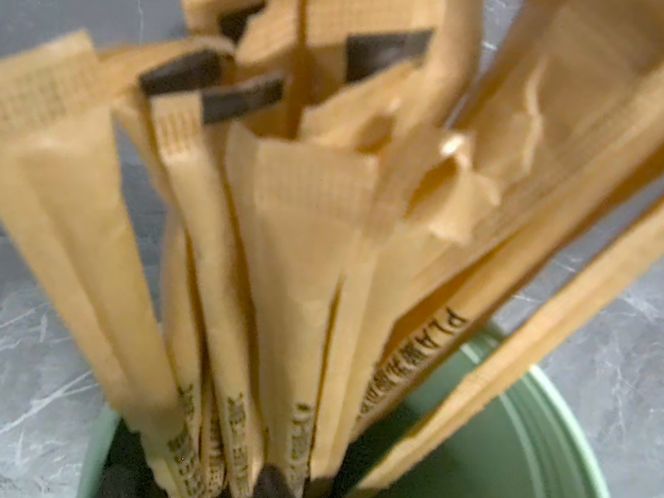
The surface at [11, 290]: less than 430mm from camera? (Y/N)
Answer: Y
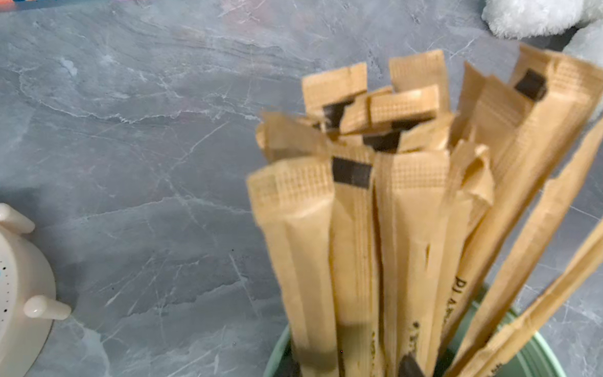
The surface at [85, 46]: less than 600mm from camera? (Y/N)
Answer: Y
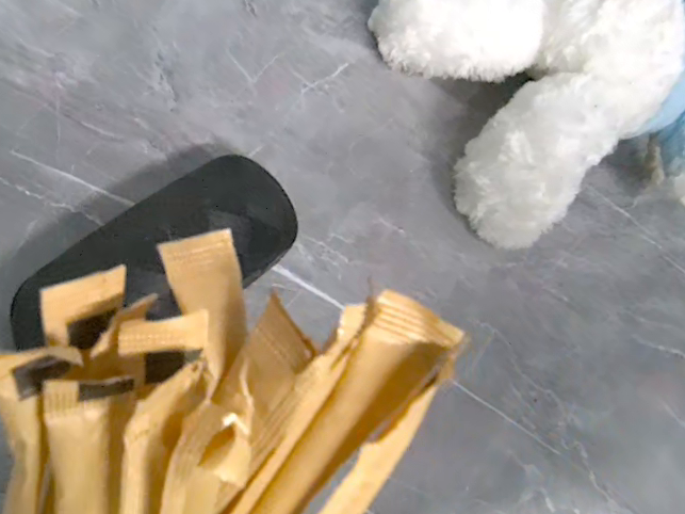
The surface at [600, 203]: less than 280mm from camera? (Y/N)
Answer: N
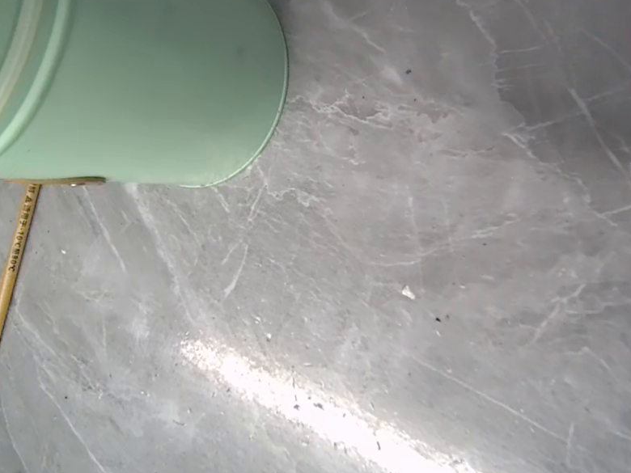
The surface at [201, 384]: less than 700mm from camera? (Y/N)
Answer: Y
